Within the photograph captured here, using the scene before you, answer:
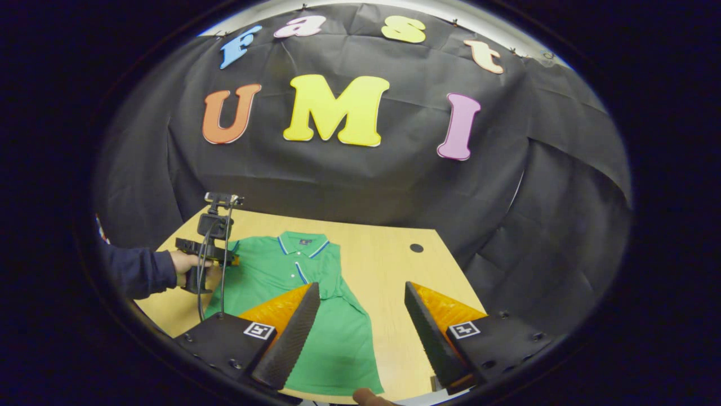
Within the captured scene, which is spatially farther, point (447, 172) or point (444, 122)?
point (447, 172)

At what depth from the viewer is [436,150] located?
0.60 m

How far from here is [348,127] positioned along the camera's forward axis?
1.883ft

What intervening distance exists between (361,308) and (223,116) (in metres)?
0.92

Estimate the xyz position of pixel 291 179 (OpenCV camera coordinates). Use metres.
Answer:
(-0.272, -0.127, 0.654)

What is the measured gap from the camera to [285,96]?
0.50 m

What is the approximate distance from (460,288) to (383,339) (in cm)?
30.6

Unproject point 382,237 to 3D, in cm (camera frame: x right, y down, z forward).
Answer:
(8.0, 12.9, 70.0)

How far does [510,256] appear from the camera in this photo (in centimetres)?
61.0

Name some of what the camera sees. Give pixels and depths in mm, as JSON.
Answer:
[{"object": "shirt", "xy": [338, 338], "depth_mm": 287}]

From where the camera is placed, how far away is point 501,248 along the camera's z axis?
2.205ft

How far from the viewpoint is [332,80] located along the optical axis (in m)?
0.49

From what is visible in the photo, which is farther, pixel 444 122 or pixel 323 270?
pixel 444 122

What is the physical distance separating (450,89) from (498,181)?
49.7 centimetres

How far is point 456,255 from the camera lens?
866 mm

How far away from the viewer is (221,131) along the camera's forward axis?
51.3cm

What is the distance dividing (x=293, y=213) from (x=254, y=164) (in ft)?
0.96

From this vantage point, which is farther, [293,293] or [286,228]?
[286,228]
